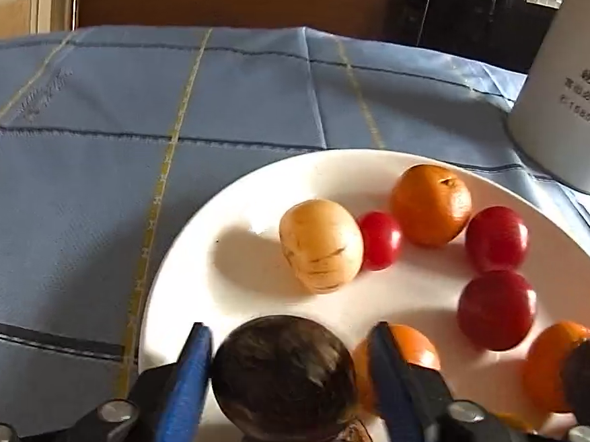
Query: In terms of depth, which comes first from the camera: the orange located at 431,200 or the pale fruit located at 319,233?
Result: The pale fruit.
Query: What distance separates the white oval plate located at 222,272 from the camera? In meters, please.
Result: Approx. 0.182 m.
Query: Give me the width of the pale fruit located at 319,233, please. In meters, please.
Result: Approx. 0.035 m.
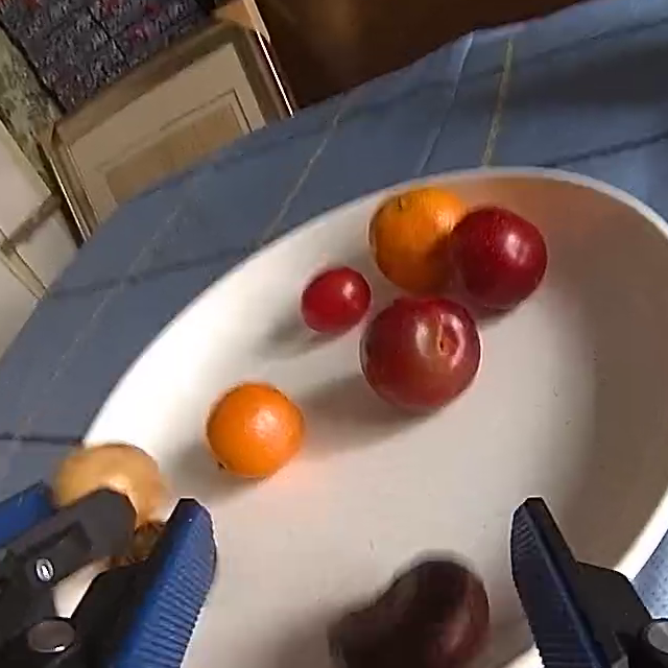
Query: In terms of depth, which comes first from the camera: the small orange located at 253,431 or the dark fruit located at 421,629?
Result: The dark fruit.
Query: What distance separates the white oval plate located at 589,403 from the camera? In meters, please.
Result: Approx. 0.198 m.
Query: Give me the width of the small orange located at 253,431, please. In meters, please.
Result: Approx. 0.036 m.
